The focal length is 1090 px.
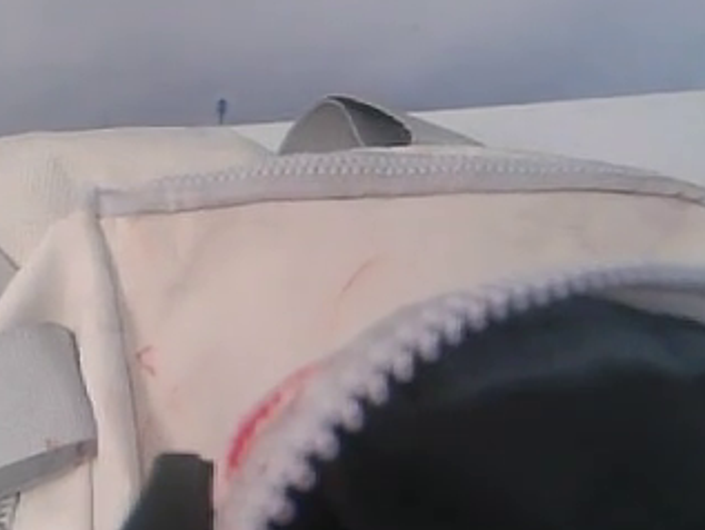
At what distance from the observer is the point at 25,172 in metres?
0.396

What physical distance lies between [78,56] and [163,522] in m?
0.486

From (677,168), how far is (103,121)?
29.3 cm

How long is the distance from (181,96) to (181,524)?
518 millimetres

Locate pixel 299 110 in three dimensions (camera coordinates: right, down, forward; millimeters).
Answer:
(-31, -89, 631)

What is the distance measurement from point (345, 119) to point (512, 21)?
0.216 m

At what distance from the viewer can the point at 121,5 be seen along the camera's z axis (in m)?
0.533

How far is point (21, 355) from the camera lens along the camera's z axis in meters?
0.341

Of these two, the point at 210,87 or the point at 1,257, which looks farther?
the point at 210,87

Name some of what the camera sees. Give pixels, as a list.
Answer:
- bag [199, 252]

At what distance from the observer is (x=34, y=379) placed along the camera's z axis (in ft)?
1.113

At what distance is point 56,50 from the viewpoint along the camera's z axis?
53.9 centimetres

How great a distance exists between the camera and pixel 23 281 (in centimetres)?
36.3

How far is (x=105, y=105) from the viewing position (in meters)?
0.579

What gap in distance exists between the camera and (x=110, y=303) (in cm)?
36.4

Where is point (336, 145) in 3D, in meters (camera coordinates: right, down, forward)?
(-0.006, -0.049, 0.449)
